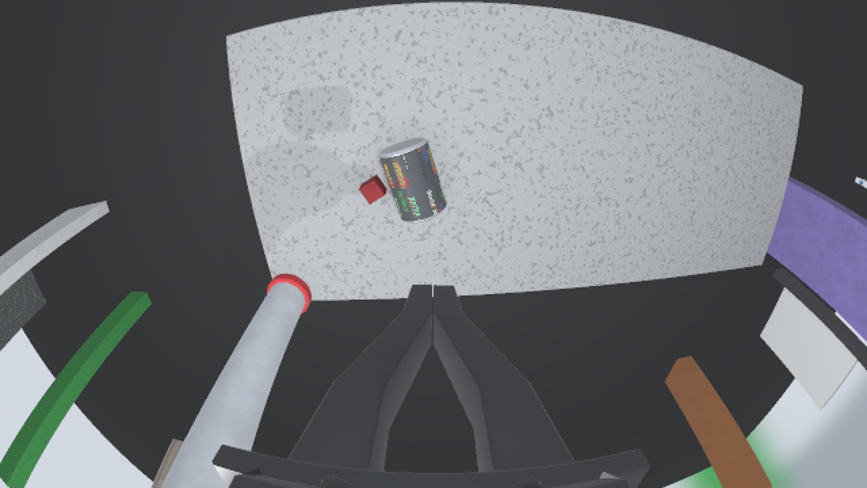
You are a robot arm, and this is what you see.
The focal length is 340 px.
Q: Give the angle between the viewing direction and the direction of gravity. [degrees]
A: 28 deg
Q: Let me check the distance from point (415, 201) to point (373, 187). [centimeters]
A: 8 cm
